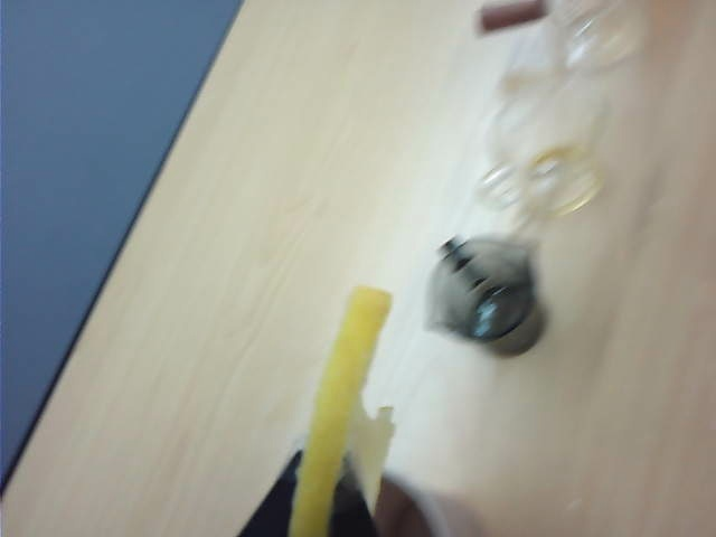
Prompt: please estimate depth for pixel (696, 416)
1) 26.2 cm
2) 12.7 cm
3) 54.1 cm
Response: 1

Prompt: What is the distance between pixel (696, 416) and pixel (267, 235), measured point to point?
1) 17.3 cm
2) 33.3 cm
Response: 2

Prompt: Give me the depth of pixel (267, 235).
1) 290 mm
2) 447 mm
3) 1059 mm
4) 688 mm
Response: 2

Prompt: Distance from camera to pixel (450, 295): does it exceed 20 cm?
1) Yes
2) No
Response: 1

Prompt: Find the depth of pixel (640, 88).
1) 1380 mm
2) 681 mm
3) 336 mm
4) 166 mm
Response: 3

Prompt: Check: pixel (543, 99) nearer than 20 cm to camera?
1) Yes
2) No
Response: 2

